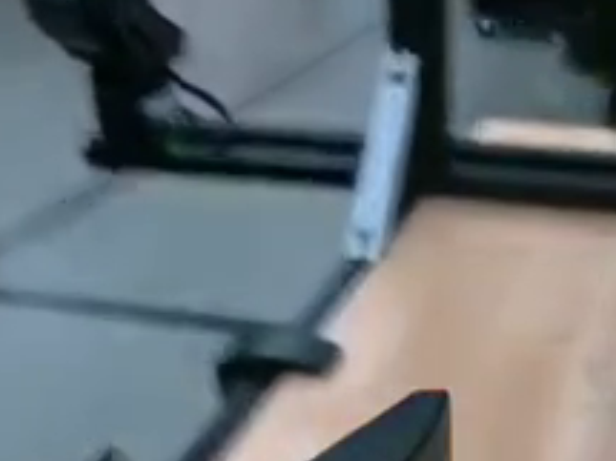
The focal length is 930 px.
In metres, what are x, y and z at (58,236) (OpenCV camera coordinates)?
(-0.613, 0.018, 2.582)

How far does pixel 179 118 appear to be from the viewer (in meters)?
0.787

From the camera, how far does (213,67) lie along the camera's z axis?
13.194 ft

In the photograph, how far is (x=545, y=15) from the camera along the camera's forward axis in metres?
0.226

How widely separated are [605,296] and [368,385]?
16.1cm

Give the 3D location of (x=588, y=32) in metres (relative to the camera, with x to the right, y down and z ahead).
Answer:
(0.062, -0.044, 0.198)

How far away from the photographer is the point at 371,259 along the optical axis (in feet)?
1.971

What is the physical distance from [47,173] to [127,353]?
1167mm

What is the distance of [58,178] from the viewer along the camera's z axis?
2.954m

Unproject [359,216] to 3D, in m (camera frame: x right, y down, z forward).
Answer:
(0.036, -0.009, 0.615)

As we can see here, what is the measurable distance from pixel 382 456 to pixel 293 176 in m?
0.646

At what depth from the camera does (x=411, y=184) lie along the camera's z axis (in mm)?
675

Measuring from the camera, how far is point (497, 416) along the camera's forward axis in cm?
43.5

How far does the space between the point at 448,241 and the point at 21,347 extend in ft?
5.315

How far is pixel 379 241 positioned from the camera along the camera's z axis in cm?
60.6

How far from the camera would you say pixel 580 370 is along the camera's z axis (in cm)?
46.1
